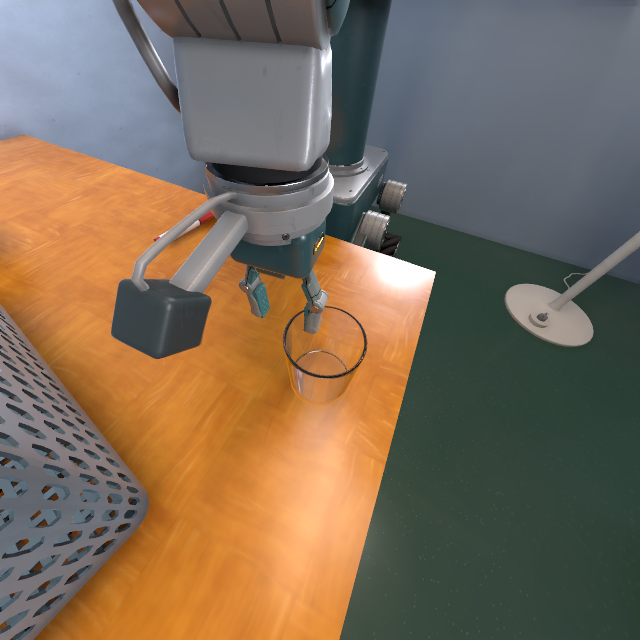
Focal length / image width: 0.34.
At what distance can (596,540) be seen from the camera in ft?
1.921

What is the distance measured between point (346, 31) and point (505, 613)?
1.173 metres

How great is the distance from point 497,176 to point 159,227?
4.548 feet

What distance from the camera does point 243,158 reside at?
102 mm

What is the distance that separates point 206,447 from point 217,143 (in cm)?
26.3

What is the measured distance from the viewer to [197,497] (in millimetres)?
227

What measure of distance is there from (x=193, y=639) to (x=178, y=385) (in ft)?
0.668

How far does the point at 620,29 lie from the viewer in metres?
0.759

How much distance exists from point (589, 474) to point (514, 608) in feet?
1.337

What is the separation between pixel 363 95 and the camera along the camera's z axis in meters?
0.532

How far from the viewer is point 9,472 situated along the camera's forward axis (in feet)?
0.358

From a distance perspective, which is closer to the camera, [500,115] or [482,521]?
[482,521]

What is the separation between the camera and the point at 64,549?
0.469ft

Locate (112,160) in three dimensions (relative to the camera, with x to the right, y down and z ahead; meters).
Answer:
(-0.748, -0.575, 0.891)

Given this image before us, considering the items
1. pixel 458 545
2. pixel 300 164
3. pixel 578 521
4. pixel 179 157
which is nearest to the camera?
pixel 300 164

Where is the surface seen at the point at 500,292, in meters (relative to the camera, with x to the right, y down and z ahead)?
(0.795, -0.121, 1.087)

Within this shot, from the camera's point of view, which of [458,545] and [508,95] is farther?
[508,95]

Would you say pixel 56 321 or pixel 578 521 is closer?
pixel 56 321

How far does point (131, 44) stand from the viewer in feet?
2.685

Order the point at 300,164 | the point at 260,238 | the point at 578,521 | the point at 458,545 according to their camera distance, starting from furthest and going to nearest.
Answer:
the point at 578,521 → the point at 458,545 → the point at 260,238 → the point at 300,164

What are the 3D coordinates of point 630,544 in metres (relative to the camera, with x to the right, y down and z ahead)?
(0.736, 0.532, 0.585)

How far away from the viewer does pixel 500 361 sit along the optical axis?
87.0cm

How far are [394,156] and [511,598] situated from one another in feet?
5.211
